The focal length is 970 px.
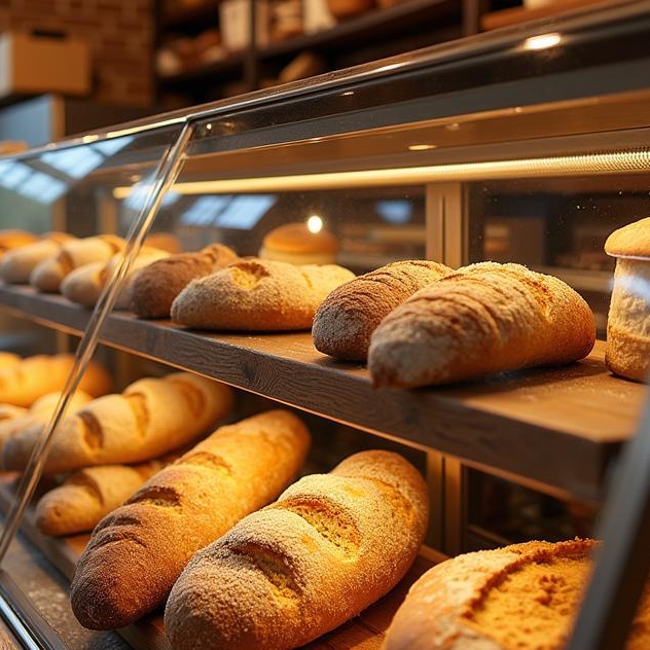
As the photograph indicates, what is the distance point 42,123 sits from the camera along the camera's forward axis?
161 inches

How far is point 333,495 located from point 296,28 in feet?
9.98

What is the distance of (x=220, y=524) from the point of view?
125 centimetres

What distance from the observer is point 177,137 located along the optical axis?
1388 mm

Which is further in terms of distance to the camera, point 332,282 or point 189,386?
point 189,386

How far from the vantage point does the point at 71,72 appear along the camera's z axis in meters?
4.51

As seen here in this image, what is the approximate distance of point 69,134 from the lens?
13.6 ft

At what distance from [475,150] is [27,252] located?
1222mm

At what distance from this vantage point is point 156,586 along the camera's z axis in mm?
1136

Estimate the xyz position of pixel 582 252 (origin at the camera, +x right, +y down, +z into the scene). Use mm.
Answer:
(298, -84, 1131)

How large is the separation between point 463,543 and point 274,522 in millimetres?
479

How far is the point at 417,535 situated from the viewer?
1.22 meters

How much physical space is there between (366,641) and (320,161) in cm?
66

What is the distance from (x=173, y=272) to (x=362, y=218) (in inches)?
11.2

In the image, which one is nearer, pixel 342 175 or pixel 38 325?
pixel 342 175

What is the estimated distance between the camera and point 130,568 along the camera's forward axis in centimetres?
113

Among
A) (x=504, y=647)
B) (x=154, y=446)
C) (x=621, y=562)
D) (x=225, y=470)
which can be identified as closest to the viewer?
(x=621, y=562)

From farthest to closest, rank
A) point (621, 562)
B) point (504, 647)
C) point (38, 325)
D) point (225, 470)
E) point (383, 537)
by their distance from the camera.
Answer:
point (38, 325), point (225, 470), point (383, 537), point (504, 647), point (621, 562)

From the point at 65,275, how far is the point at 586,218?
3.62ft

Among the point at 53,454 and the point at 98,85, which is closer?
the point at 53,454

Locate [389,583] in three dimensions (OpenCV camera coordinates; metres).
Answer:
(0.08, 0.30, 1.15)

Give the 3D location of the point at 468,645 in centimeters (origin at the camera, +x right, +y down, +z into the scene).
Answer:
(11, 25, 78)

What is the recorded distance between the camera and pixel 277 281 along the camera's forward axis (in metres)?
1.25
